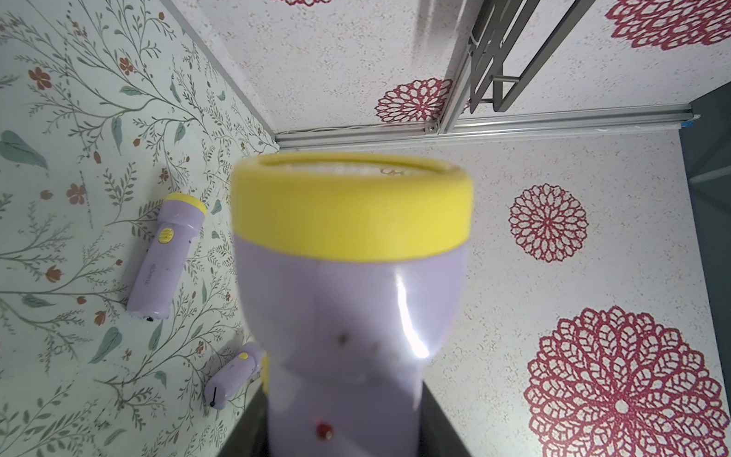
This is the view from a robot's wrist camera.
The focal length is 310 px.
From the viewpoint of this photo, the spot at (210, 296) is 412 millimetres away.
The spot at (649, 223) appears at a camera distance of 708 millimetres.
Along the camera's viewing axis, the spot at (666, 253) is 699 millimetres out.
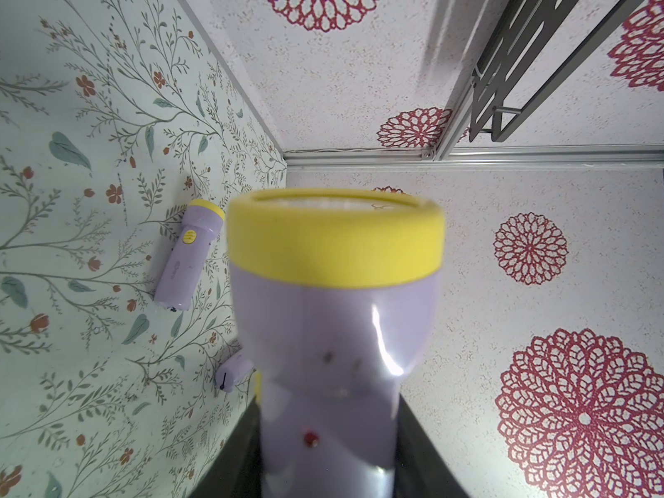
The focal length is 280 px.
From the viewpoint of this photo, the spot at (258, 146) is 522 millimetres away.
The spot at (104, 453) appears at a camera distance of 243 millimetres.
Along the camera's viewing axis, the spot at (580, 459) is 627 millimetres out.
